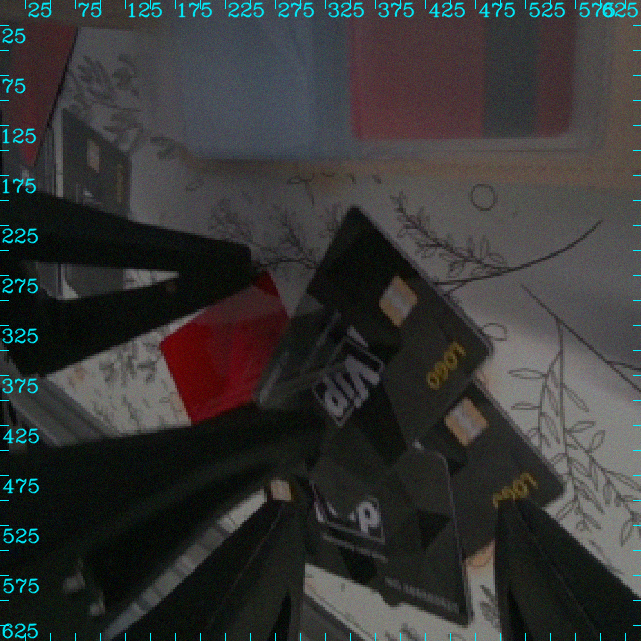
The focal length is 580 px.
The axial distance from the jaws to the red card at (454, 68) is 2.0 inches.
